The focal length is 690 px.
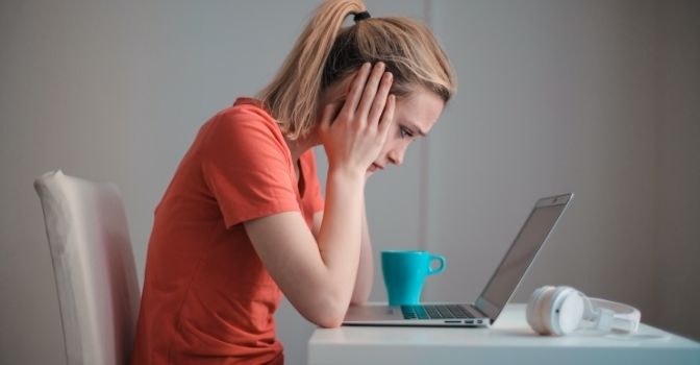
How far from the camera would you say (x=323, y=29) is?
1.17m

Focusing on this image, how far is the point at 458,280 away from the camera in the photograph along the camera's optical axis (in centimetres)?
220

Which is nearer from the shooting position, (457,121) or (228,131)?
(228,131)

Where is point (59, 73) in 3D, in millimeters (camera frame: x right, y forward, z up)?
(-933, 2234, 350)

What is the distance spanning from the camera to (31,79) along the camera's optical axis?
223 centimetres

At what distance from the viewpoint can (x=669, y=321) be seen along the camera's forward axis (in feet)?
6.77

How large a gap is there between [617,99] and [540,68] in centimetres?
25

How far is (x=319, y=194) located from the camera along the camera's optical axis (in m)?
1.44

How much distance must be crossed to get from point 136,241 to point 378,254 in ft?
2.54

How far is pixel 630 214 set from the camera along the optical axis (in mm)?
2123

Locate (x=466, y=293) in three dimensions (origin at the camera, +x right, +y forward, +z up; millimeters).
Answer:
(367, 2193, -350)

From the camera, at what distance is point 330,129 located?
1.12 meters

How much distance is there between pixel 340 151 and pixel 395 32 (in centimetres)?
23

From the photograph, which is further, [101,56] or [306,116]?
[101,56]

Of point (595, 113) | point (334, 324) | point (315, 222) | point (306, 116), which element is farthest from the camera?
point (595, 113)

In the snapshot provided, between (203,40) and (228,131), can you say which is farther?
(203,40)

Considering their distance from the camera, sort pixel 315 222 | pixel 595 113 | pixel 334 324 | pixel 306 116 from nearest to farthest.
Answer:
pixel 334 324 < pixel 306 116 < pixel 315 222 < pixel 595 113

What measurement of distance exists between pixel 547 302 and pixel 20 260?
1873mm

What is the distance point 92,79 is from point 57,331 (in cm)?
81

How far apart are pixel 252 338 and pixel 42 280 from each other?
1.46m

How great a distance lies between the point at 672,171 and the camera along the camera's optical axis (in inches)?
81.4

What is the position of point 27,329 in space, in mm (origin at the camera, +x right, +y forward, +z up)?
(-1021, 2201, -464)

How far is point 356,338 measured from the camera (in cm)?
82
